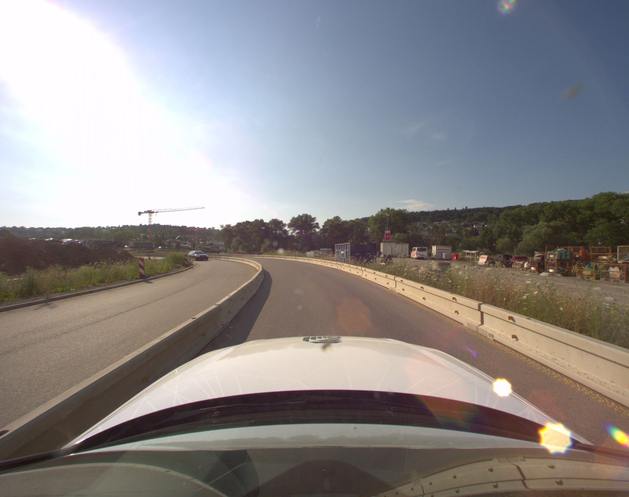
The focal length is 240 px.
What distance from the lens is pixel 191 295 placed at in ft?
27.5

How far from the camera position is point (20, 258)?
1692cm

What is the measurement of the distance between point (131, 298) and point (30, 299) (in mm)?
3367

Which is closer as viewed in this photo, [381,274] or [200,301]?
[200,301]

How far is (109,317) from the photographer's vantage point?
585 centimetres

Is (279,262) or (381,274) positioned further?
(279,262)

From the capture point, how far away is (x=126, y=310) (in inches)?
257

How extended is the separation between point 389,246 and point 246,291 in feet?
136

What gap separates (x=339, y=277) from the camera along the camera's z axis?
1223 centimetres

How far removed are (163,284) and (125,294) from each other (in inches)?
99.5

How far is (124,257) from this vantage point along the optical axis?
2633 centimetres

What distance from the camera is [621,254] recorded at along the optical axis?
1330 centimetres

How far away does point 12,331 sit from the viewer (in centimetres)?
492

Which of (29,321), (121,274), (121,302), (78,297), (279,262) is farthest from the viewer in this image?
(279,262)

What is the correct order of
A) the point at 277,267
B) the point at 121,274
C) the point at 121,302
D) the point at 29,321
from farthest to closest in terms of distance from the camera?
the point at 277,267, the point at 121,274, the point at 121,302, the point at 29,321

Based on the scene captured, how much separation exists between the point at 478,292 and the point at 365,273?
653 cm

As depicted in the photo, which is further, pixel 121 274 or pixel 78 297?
pixel 121 274

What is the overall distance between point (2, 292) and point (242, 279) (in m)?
8.23

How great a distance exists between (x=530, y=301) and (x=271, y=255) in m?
34.8

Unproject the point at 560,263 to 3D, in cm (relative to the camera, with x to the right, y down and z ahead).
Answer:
(1721, 114, 1678)

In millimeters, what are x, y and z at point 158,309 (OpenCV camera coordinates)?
(-4416, 1692, 6476)

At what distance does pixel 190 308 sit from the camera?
21.2 feet

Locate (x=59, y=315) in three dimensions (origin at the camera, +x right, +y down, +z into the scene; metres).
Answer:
(-6.77, 1.76, 6.13)
